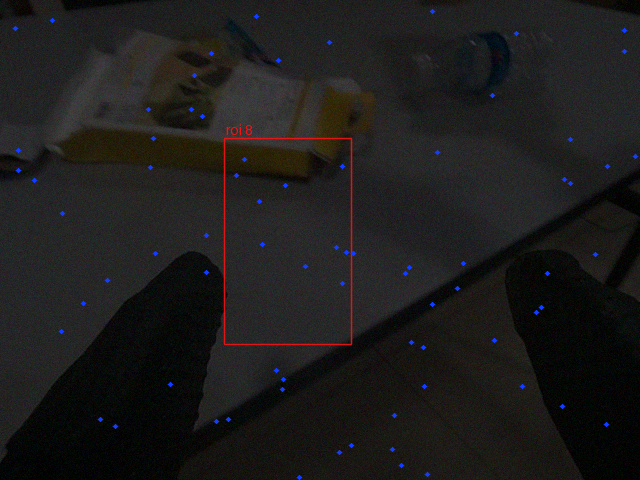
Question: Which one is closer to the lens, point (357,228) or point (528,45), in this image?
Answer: Point (357,228) is nearer the lens.

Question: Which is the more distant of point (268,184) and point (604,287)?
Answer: The more distant is point (268,184).

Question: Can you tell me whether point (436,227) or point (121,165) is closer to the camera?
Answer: Closer: point (436,227)

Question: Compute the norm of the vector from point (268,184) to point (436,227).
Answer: It comes to 10.9 cm.

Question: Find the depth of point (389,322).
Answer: Roughly 21.1 cm.

